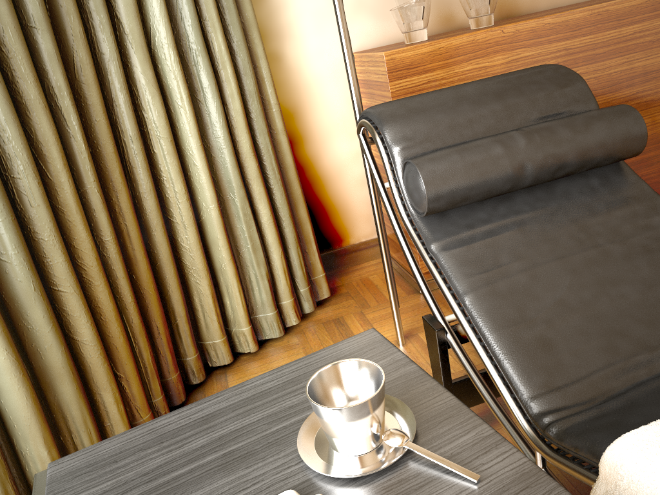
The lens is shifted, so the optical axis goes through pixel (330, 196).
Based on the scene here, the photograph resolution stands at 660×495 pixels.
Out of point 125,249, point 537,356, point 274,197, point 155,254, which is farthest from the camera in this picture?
point 274,197

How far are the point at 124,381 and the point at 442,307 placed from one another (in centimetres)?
107

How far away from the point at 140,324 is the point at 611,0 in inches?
76.4

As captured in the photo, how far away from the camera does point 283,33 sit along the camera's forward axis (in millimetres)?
2218

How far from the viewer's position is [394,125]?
4.43ft

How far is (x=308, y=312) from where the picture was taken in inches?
83.6

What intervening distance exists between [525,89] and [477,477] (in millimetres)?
1045

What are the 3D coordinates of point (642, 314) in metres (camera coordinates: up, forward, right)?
(-0.23, 1.10, 0.60)

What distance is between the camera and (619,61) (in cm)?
212

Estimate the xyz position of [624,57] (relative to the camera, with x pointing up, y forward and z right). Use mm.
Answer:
(516, 2120, 1098)

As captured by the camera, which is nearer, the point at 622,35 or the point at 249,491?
the point at 249,491

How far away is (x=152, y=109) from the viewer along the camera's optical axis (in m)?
1.65

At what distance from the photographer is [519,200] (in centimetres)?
131

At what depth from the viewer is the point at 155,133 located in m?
1.67

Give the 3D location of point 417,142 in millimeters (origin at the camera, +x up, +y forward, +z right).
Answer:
(126, 1330, 204)

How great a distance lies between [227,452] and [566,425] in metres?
0.55

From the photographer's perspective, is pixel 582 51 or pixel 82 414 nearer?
pixel 82 414

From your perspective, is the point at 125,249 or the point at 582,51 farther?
the point at 582,51

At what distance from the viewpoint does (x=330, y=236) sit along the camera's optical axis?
2.46 m

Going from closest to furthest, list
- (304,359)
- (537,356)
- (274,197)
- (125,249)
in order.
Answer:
(304,359), (537,356), (125,249), (274,197)

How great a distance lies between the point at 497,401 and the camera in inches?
43.7

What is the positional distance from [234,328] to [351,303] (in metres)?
0.48

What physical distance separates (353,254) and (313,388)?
1.79m
